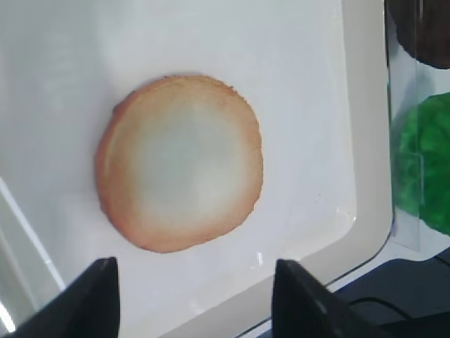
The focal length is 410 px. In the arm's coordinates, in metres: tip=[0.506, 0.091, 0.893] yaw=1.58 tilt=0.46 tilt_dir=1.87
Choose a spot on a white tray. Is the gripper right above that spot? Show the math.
White tray: at (46, 64)
Going straight down, the gripper lands at: (110, 192)
Gap right in the picture ≈ -0.024 m
Gap up in the picture ≈ 0.061 m
Picture right, in the arm's axes = (cos(yaw), sin(yaw)) = (cos(1.58), sin(1.58)) = (-0.009, 1.000)
Picture up, in the arm's axes = (-sin(yaw), cos(yaw)) = (-1.000, -0.009)
Move = gap right × picture right + gap up × picture up = -0.024 × (-0.009, 1.000) + 0.061 × (-1.000, -0.009) = (-0.061, -0.025) m
Goal = tip + move = (0.506, 0.091) + (-0.061, -0.025) = (0.445, 0.066) m
Distance to move = √((-0.061)² + (-0.025)²) = 0.066 m
Lined up (within 0.02 m)? 0.066 ≥ 0.02, so no
